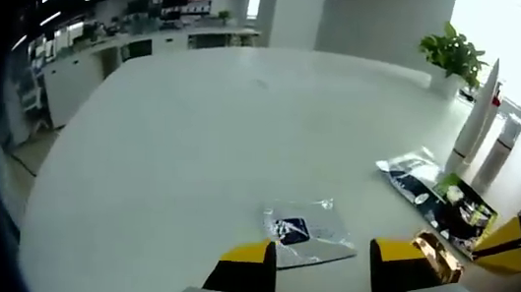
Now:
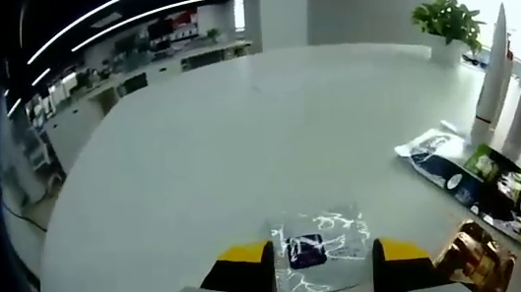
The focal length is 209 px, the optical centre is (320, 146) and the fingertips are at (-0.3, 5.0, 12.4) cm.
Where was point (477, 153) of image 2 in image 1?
[447, 181]
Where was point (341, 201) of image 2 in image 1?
[324, 196]
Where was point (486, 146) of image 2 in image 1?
[456, 177]
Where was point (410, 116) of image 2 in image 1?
[396, 138]
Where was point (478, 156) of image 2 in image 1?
[448, 184]
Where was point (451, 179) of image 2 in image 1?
[419, 196]
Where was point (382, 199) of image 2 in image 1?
[359, 201]
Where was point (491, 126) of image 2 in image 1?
[466, 160]
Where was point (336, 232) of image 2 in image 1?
[317, 219]
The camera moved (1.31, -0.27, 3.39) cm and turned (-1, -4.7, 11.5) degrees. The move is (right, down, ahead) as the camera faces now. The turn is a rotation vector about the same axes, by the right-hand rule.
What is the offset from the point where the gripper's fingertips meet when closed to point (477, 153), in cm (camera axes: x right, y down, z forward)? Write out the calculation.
In image 1: (447, 181)
Lens distortion: too large to triangulate
Depth by eye ≈ 18.9 cm
Right of the camera ≈ 17.9 cm
Down from the camera ≈ 0.8 cm
Offset = (right, down, depth) - fingertips = (17.9, 0.8, 18.9) - (-0.3, 5.0, 12.4) = (18.2, -4.2, 6.5) cm
Between the fingers? no
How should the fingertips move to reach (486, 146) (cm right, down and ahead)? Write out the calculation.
In image 1: (456, 177)
Lens distortion: too large to triangulate
Depth by eye ≈ 19.8 cm
Right of the camera ≈ 20.5 cm
Down from the camera ≈ 0.1 cm
Offset = (right, down, depth) - fingertips = (20.5, 0.1, 19.8) - (-0.3, 5.0, 12.4) = (20.8, -4.9, 7.4) cm
Between the fingers? no
